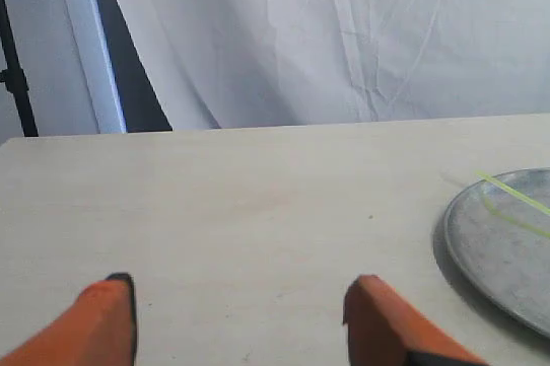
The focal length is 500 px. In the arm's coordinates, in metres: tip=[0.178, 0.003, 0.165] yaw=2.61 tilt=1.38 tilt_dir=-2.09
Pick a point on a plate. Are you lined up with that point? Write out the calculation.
Plate: at (505, 261)
Spot straight below the gripper: below the image
Error right in the image ~ 0.193 m
Error up in the image ~ 0.216 m
Image right, in the arm's axes = (cos(yaw), sin(yaw)) = (cos(2.61), sin(2.61)) = (-0.862, 0.507)
Image up, in the arm's axes = (-sin(yaw), cos(yaw)) = (-0.507, -0.862)
Move = error right * image right + error up * image up = 0.193 * (-0.862, 0.507) + 0.216 * (-0.507, -0.862) = (-0.276, -0.088) m
Target = tip + move = (0.178, 0.003) + (-0.276, -0.088) = (-0.098, -0.085) m
Distance to move = sqrt((-0.276)**2 + (-0.088)**2) = 0.290 m
Lined up (within 0.02 m)? 0.290 >= 0.02, so no
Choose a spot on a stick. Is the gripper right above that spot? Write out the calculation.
Stick: at (521, 196)
Spot straight below the gripper: below the image
Error right in the image ~ 0.243 m
Error up in the image ~ 0.299 m
Image right, in the arm's axes = (cos(yaw), sin(yaw)) = (cos(2.61), sin(2.61)) = (-0.862, 0.507)
Image up, in the arm's axes = (-sin(yaw), cos(yaw)) = (-0.507, -0.862)
Move = error right * image right + error up * image up = 0.243 * (-0.862, 0.507) + 0.299 * (-0.507, -0.862) = (-0.361, -0.135) m
Target = tip + move = (0.178, 0.003) + (-0.361, -0.135) = (-0.183, -0.132) m
Distance to move = sqrt((-0.361)**2 + (-0.135)**2) = 0.385 m
Lined up (within 0.02 m)? 0.385 >= 0.02, so no
